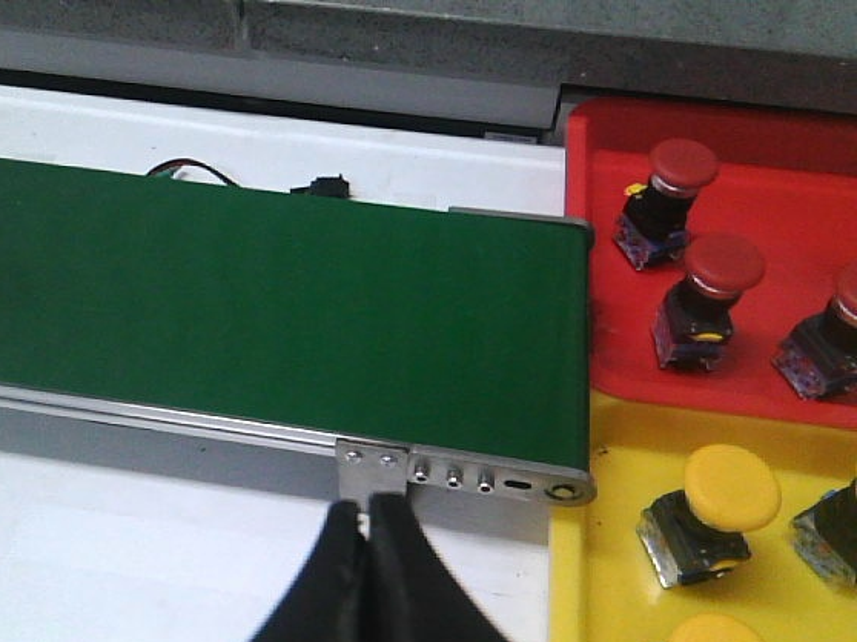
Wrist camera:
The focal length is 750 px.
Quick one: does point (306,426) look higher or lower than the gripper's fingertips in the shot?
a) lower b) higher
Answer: b) higher
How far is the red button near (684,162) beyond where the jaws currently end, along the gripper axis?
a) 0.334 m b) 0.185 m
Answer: a) 0.334 m
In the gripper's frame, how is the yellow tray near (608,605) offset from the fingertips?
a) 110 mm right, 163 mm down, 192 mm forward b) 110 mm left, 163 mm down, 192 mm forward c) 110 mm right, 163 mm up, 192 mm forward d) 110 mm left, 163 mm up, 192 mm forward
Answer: a) 110 mm right, 163 mm down, 192 mm forward
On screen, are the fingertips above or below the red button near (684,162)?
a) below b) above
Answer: a) below
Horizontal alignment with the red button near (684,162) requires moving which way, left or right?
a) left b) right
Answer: b) right
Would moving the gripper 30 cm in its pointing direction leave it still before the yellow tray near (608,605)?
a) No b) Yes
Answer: a) No
